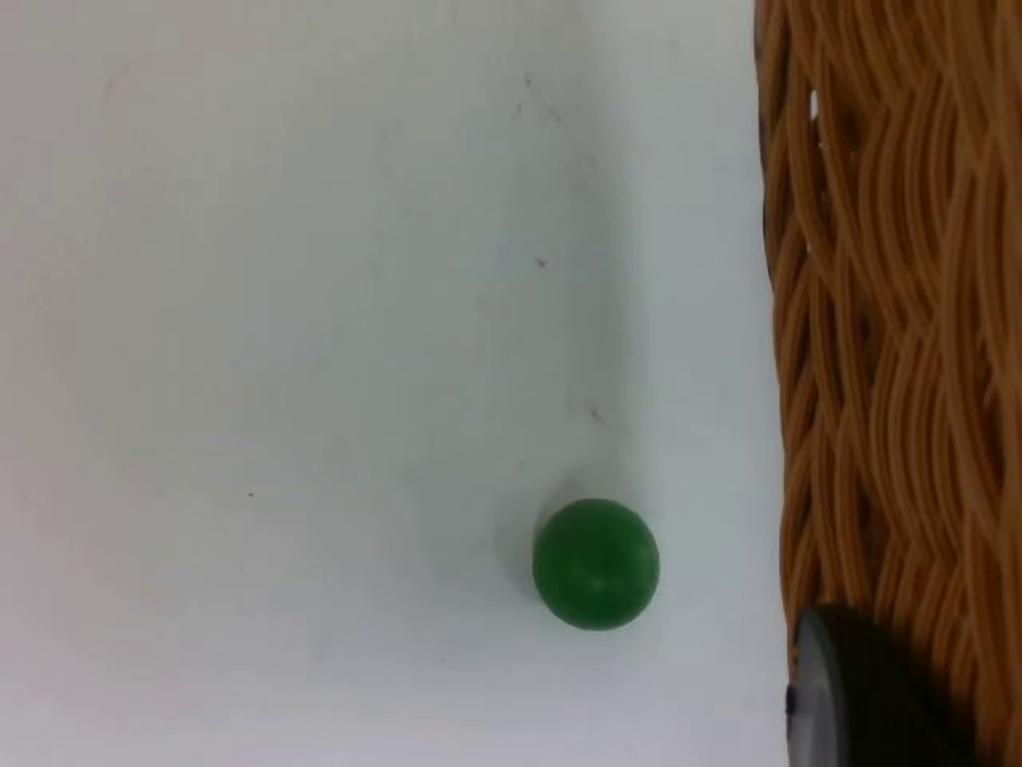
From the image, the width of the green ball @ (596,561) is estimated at 4.3 cm.
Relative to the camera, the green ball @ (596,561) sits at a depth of 32.2 cm.
